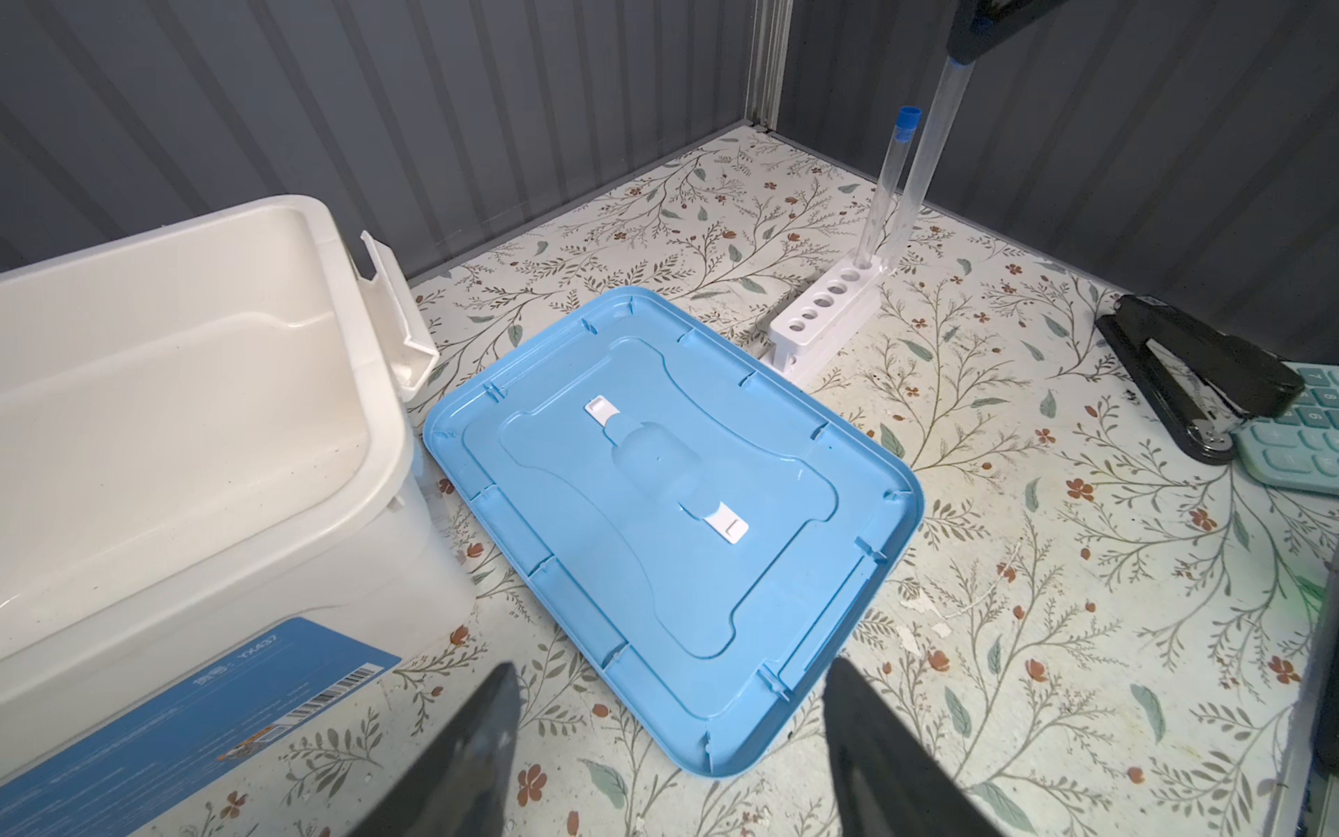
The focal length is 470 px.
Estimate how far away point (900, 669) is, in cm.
28.5
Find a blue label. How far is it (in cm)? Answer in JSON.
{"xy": [118, 777], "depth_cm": 19.8}
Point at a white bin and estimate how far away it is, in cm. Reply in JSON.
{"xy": [211, 501], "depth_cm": 34.8}
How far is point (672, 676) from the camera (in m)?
0.279
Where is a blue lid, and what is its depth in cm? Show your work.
Position in the image: (704, 521)
Endpoints: (556, 618), (812, 398)
Span in the image = sqrt((812 - 556)^2 + (618 - 398)^2) = 338 px
Physical span ≈ 25.0 cm
Depth = focal length * physical span / span in the image = 470 * 25.0 / 338 = 34.8 cm
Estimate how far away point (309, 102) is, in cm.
40.4
